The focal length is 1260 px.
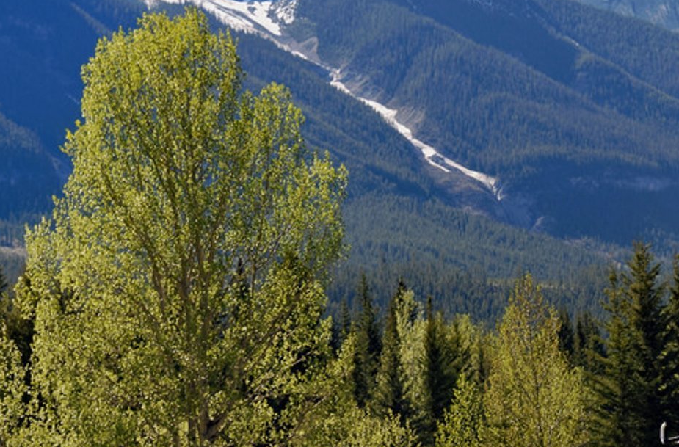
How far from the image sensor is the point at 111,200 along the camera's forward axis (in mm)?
23538

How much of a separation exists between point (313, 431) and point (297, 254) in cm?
336

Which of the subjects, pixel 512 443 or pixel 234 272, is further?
pixel 512 443

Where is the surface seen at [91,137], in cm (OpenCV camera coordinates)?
(-448, -157, 2351)

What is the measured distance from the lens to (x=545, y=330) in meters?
46.6

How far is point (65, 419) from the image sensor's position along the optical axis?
74.1ft

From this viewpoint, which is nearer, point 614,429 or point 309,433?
point 309,433

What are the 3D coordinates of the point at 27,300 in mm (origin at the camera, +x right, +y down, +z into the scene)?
(-5476, 1343, 23192)

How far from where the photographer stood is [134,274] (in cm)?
2365

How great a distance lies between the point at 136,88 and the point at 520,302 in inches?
1016

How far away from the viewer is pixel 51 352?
903 inches

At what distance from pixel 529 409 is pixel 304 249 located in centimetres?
2442

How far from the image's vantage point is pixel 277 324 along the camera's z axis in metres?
24.1

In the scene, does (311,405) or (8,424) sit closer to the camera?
(311,405)

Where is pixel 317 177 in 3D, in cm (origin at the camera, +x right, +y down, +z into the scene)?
(-42, -90, 2480)

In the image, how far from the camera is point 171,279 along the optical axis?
23.8m

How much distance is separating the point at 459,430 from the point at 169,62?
33935mm

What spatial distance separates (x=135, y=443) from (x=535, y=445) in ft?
87.6

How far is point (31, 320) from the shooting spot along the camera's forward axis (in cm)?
4904

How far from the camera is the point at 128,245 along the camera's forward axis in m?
23.5

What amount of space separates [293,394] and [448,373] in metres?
42.6
